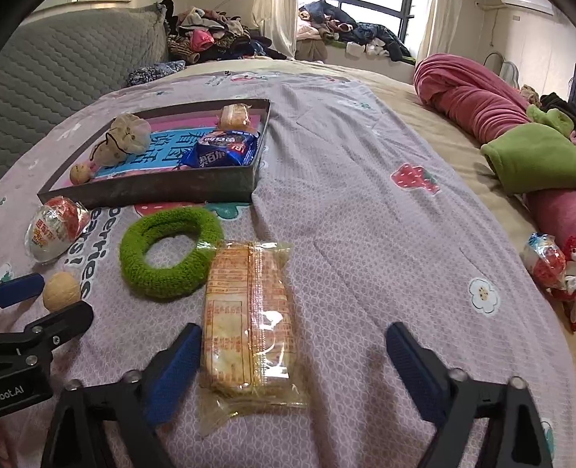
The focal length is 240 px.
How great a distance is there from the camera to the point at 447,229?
7.40 inches

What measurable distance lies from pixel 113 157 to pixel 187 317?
270mm

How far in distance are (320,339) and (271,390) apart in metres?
0.044

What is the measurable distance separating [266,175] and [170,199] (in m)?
0.096

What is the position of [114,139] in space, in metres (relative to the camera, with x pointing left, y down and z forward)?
(0.227, -0.130, 0.239)

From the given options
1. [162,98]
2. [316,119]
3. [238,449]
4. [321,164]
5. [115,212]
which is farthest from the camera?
[162,98]

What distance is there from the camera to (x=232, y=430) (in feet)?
0.269

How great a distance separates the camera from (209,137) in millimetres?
242

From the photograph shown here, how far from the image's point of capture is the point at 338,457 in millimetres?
72

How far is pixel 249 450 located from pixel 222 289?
80 millimetres

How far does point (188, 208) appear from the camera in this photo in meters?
0.170

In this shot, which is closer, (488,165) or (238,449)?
(238,449)

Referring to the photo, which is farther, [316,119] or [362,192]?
[316,119]

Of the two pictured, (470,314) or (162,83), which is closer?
(470,314)

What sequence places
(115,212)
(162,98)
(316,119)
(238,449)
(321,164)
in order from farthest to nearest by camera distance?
1. (162,98)
2. (316,119)
3. (321,164)
4. (115,212)
5. (238,449)

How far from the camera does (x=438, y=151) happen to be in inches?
13.94

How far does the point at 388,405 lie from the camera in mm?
91

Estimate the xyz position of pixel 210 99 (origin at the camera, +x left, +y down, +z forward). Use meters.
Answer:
(0.158, -0.278, 0.421)

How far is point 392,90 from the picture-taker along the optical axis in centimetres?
77.0

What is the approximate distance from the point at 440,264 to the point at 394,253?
40 mm

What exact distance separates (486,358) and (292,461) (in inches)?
5.26

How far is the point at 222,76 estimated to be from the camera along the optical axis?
2.062 ft

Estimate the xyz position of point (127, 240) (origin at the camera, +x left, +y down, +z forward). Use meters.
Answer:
(0.106, 0.002, 0.135)
